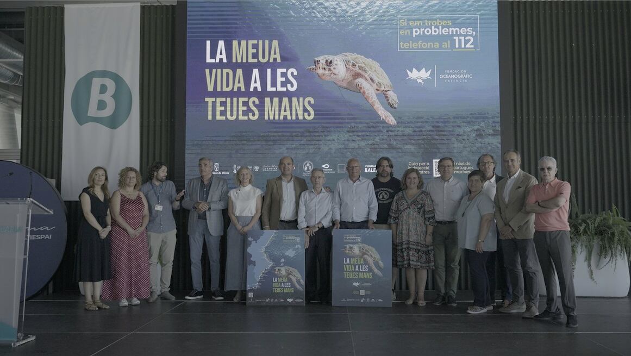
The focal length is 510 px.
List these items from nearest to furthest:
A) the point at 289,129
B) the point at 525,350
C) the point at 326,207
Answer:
the point at 525,350
the point at 326,207
the point at 289,129

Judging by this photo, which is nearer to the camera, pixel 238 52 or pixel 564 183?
pixel 564 183

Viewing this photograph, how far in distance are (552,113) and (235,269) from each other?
14.9ft

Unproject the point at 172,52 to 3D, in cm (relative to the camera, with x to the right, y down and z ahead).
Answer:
(-193, -169, 693)

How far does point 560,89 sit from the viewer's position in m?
6.78

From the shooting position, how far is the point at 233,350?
3572 millimetres

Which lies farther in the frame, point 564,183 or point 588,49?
point 588,49

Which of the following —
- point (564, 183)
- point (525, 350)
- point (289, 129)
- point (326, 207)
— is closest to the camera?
point (525, 350)

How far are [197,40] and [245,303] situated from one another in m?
3.44

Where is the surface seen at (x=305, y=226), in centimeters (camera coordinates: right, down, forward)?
(-11, 53, 553)

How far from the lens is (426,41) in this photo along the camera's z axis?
21.6ft

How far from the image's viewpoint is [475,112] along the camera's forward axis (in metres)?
6.49

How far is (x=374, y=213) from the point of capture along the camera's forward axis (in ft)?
18.0

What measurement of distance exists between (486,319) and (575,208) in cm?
267

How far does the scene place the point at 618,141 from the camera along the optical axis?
672 centimetres

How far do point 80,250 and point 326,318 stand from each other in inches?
101

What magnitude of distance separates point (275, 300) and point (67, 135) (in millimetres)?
3724

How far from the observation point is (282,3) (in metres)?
6.67

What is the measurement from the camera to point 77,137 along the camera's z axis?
6809 mm

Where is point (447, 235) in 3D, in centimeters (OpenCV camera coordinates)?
(138, 60, 539)

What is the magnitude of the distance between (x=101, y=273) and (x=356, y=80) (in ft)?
12.3

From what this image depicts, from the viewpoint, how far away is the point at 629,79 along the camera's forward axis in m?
6.73
